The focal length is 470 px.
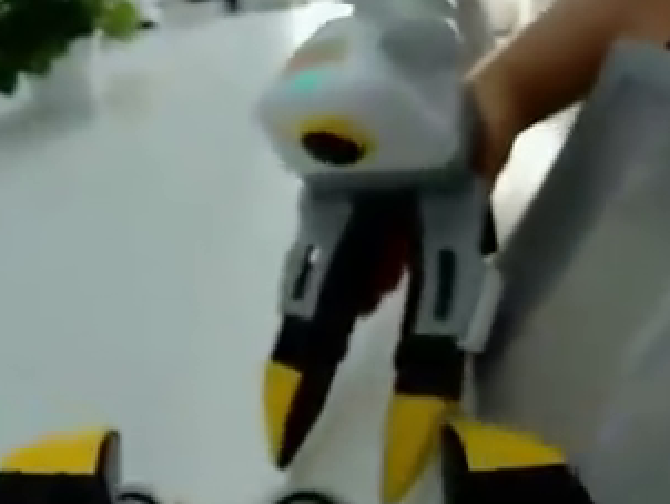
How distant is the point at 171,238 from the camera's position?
37.2 cm

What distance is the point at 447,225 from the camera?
0.600 ft

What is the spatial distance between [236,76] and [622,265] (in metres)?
0.77

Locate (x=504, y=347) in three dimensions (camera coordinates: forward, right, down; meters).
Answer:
(0.270, 0.104, 0.058)

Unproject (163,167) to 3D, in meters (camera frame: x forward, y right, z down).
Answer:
(0.491, -0.189, -0.092)

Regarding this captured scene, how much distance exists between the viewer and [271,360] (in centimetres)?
20.7

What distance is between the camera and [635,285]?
195 millimetres

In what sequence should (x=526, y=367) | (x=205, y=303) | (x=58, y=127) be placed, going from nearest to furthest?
(x=526, y=367)
(x=205, y=303)
(x=58, y=127)

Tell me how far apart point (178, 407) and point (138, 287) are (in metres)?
0.12

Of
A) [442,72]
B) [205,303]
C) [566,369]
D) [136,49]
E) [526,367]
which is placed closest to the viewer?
[442,72]

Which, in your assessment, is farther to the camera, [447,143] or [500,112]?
[500,112]

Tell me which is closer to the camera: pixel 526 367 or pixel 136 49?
pixel 526 367

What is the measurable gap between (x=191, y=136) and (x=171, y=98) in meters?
0.21

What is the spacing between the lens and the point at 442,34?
0.15m

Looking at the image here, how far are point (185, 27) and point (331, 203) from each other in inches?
63.79

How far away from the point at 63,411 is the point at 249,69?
0.78 m

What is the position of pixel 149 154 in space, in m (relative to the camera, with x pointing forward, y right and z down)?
(0.526, -0.221, -0.116)

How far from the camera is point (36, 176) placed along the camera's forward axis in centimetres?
49.3

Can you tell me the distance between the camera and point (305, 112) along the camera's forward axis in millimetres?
154

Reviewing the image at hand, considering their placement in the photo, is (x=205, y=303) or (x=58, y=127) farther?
(x=58, y=127)

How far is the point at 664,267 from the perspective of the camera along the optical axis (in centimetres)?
18.0

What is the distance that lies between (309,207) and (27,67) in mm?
691

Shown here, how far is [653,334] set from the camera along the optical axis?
0.17m
